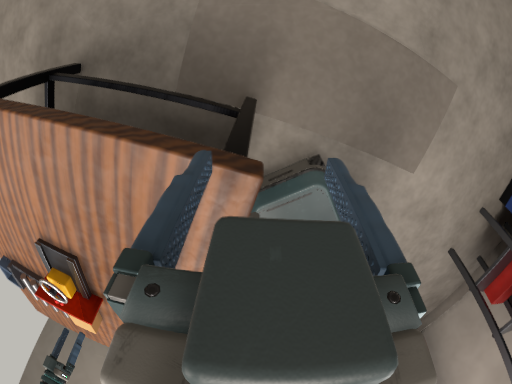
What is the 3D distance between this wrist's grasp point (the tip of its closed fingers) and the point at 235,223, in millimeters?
122

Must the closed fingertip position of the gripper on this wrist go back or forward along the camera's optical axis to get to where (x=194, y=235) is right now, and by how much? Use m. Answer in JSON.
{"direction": "forward", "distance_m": 0.333}

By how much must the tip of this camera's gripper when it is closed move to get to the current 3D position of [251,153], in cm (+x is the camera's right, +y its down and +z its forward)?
(-3.4, -19.3, 114.3)

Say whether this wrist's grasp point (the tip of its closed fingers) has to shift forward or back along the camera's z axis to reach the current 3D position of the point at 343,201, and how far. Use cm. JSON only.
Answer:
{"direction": "back", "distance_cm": 4.2}

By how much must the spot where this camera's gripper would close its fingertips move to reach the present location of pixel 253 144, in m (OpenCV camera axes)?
(-0.023, -0.238, 1.113)

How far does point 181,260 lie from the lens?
1.803ft

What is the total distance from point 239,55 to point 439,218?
6.059 feet

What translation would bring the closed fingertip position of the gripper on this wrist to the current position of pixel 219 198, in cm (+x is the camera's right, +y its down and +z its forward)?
(-7.8, 3.2, 27.8)

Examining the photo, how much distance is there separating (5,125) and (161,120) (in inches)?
35.36

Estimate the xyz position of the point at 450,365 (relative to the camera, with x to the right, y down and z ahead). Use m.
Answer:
(2.460, 2.195, 1.725)

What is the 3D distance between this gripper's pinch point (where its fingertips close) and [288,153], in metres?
1.163

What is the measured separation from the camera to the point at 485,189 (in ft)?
4.435

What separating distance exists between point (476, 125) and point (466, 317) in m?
2.428

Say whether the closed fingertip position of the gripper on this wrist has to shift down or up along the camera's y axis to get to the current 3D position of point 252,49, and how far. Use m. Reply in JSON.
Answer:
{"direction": "up", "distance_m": 0.656}

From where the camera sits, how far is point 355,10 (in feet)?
2.816

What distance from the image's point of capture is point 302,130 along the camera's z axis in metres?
1.226

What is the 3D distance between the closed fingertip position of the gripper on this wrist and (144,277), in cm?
12.3

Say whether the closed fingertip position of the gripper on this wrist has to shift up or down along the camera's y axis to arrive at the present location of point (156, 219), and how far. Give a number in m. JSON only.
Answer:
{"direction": "down", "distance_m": 0.032}

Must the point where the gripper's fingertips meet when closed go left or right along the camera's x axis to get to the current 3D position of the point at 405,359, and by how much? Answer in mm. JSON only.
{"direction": "right", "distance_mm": 26}

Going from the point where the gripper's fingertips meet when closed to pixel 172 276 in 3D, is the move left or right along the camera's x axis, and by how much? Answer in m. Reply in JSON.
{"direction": "left", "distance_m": 0.033}
